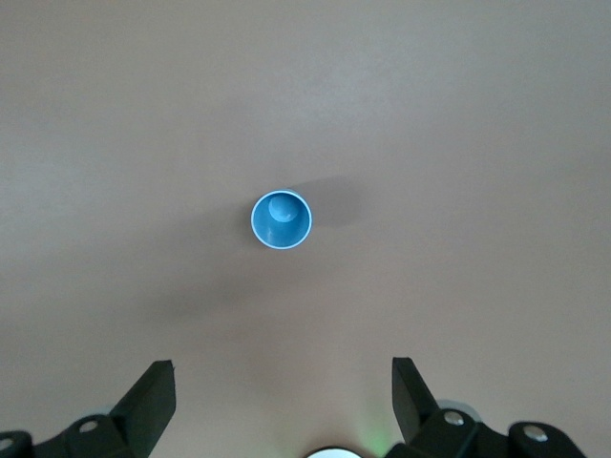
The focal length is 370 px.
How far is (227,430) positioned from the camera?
0.670 m

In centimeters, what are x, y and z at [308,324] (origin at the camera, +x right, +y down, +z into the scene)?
(0.1, 15.9, 62.3)

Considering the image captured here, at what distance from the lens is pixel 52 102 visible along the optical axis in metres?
0.536

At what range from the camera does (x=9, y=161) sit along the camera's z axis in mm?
555

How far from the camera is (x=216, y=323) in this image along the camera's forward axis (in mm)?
620

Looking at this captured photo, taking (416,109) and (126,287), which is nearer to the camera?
(416,109)

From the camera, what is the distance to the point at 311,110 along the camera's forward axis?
0.545 metres

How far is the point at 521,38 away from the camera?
1.711ft

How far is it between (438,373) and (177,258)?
49.1 cm

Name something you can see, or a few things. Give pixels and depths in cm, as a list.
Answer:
- cup (283,220): 57.8 cm

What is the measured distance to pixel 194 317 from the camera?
61.7cm

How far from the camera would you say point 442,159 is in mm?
563

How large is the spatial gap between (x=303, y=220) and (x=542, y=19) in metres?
0.442

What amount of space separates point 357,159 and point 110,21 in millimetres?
401

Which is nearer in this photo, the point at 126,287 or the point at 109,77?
the point at 109,77

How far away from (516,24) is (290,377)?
2.132ft

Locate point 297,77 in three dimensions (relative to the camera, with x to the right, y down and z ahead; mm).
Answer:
(-15, -221, 533)

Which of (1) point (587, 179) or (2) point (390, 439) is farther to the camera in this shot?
(2) point (390, 439)
